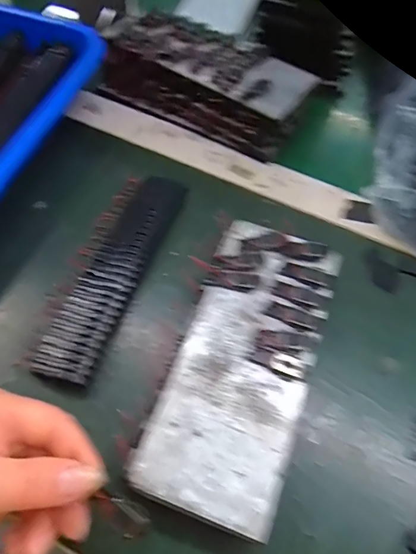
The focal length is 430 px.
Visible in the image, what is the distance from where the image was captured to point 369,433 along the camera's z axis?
0.283 metres

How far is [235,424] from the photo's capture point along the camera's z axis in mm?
254

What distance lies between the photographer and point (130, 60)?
0.402 m

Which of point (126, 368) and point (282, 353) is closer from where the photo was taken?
point (282, 353)

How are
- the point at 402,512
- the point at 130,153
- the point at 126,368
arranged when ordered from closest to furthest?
the point at 402,512, the point at 126,368, the point at 130,153

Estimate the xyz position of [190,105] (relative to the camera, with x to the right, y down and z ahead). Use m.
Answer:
(-0.016, -0.158, 0.394)

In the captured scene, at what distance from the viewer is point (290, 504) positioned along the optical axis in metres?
0.262

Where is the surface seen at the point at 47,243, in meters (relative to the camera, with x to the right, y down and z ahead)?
(-0.134, -0.028, 0.357)

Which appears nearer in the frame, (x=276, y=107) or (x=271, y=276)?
(x=271, y=276)

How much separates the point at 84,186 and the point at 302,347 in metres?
0.240

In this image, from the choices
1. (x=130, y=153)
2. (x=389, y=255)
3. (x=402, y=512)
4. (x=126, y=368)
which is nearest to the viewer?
(x=402, y=512)

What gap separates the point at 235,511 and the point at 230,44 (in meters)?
0.396

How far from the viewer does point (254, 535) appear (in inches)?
8.93

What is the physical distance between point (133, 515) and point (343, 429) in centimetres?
14.8

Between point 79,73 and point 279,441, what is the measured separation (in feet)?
1.134

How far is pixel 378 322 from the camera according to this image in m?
0.319

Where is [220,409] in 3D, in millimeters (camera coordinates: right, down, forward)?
(8, 80, 258)

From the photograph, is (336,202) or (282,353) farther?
(336,202)

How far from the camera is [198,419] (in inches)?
10.02

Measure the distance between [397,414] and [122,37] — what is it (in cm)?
40.7

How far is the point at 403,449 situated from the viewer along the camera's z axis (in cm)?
27.8

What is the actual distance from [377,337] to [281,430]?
0.112 metres

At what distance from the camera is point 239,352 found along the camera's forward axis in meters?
0.275
